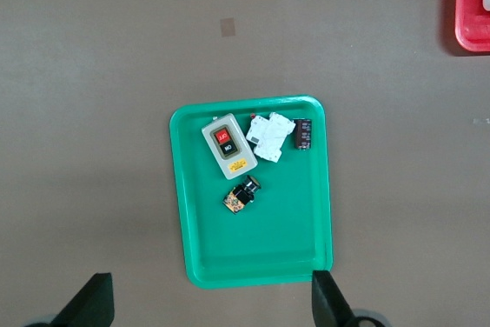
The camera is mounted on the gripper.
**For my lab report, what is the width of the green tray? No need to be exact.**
27 cm.

